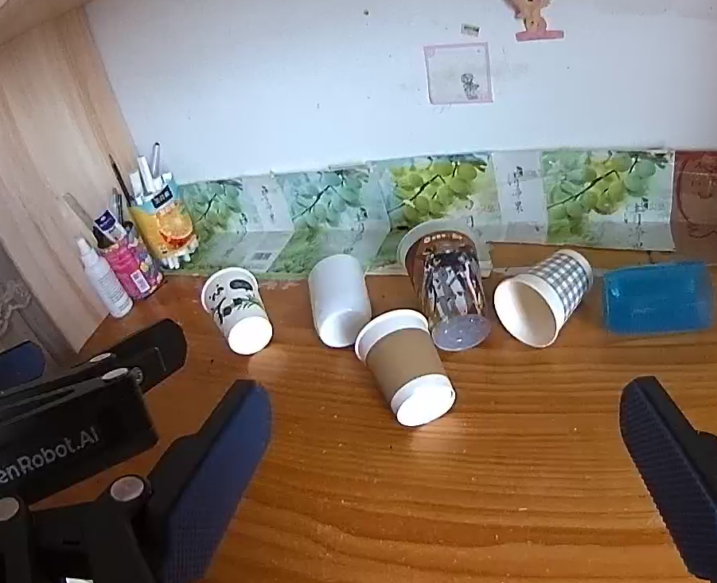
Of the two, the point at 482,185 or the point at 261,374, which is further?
the point at 482,185

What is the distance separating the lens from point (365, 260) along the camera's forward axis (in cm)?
63.1

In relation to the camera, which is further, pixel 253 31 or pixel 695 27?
pixel 253 31

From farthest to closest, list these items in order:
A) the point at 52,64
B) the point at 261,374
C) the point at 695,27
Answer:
the point at 52,64 → the point at 261,374 → the point at 695,27

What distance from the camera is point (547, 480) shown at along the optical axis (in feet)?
1.117

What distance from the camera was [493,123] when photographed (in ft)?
1.694

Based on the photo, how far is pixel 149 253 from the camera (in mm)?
726

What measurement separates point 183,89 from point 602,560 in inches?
28.88

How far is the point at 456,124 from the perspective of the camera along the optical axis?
53.5 centimetres

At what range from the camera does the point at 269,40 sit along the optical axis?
0.545 m

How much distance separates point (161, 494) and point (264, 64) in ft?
1.937

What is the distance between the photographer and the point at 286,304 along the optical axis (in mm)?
612

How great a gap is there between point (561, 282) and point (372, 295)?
9.03 inches

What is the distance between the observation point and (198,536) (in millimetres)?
83

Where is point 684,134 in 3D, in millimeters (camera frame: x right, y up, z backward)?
(352, 169, -430)

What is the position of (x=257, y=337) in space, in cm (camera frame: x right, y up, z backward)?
(-11.5, -5.2, -54.8)

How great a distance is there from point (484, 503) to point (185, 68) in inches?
25.21
